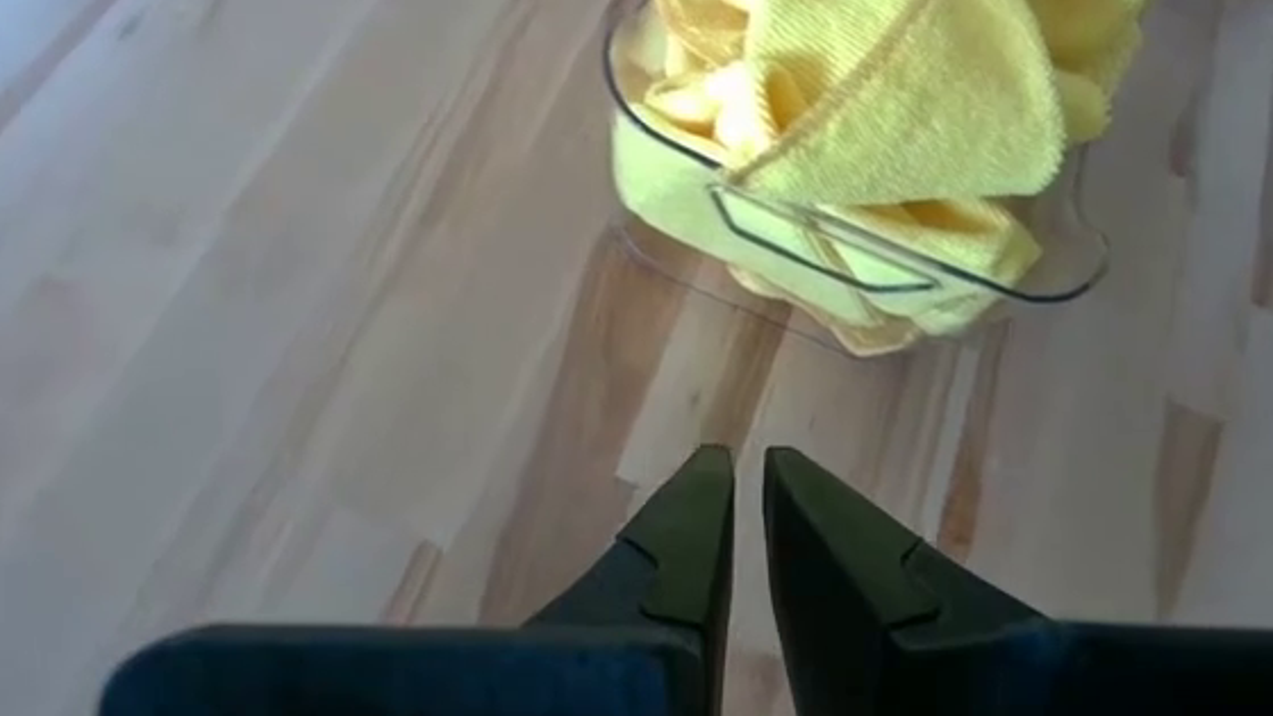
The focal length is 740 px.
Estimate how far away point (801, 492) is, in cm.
8.6
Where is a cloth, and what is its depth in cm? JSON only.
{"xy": [867, 80], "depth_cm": 18.4}
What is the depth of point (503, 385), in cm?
28.8
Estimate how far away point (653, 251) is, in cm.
31.6
